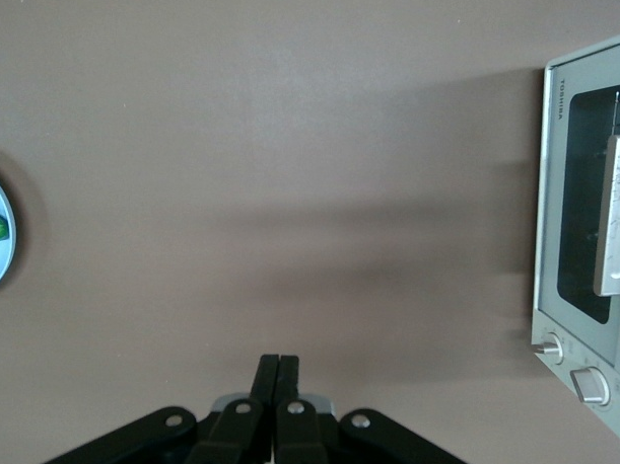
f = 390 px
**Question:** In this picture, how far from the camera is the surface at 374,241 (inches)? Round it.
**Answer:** 20 in.

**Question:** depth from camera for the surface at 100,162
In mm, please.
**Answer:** 505 mm.

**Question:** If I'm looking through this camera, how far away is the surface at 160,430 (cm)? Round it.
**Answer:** 10 cm.

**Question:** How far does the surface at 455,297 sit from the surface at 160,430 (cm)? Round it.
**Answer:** 50 cm.

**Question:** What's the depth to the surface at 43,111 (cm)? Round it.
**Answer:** 49 cm.

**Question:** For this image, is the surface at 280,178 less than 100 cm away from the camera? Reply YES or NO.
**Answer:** YES.

